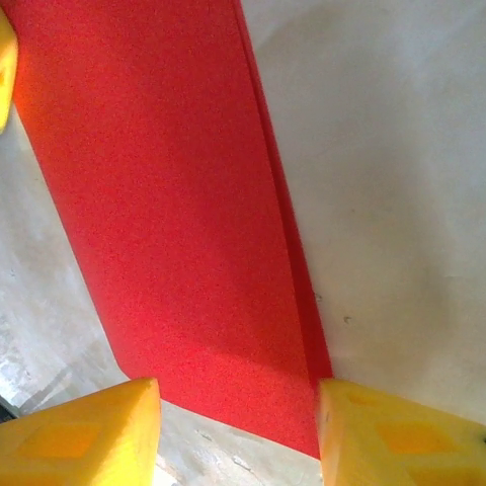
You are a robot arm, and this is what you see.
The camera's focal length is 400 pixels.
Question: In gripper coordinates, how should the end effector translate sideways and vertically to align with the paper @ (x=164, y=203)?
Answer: In the gripper's frame, pointing the fingers straight at the paper @ (x=164, y=203) calls for a shift of 1.9 centimetres left and 3.8 centimetres up.

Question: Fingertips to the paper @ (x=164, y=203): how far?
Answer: Measured from the fingertips, the paper @ (x=164, y=203) is 5.1 centimetres away.

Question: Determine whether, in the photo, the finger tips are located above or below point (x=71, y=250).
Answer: In the photo, the finger tips are below point (x=71, y=250).

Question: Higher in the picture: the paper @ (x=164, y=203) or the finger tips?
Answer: In the picture, the paper @ (x=164, y=203) appears higher than the finger tips.

